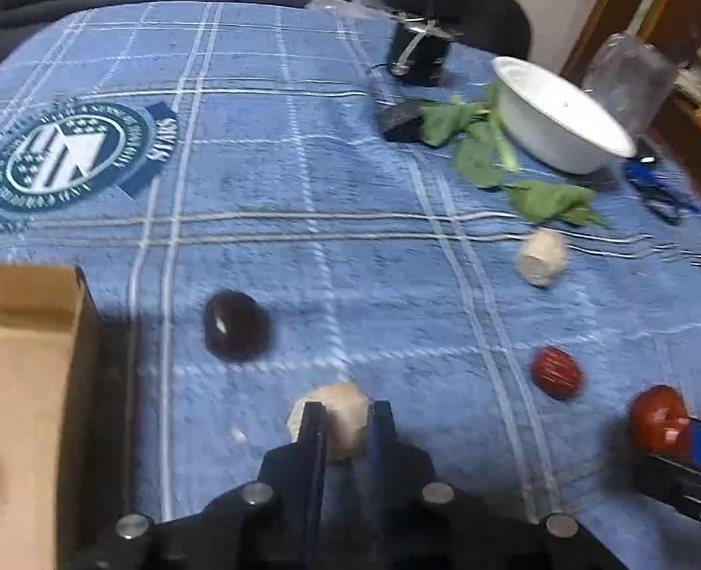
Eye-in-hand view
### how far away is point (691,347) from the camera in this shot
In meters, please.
0.223

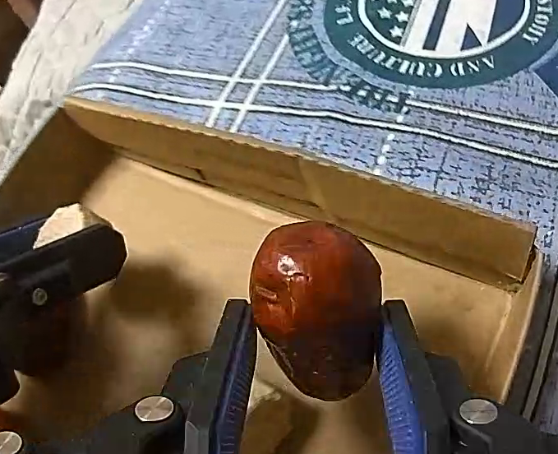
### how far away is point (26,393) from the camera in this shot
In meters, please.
0.182

